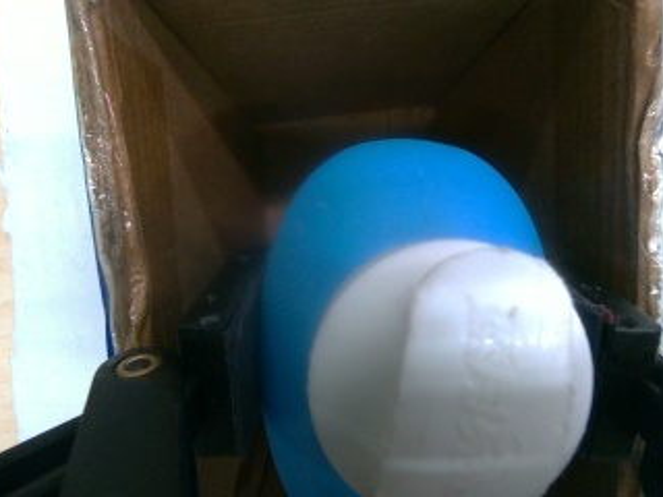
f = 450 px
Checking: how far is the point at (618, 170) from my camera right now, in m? 0.084
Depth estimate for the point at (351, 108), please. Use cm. 22.1
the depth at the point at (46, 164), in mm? 251
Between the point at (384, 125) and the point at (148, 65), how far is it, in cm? 15.8
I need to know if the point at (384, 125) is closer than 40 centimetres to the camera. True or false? true
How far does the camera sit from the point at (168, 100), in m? 0.105
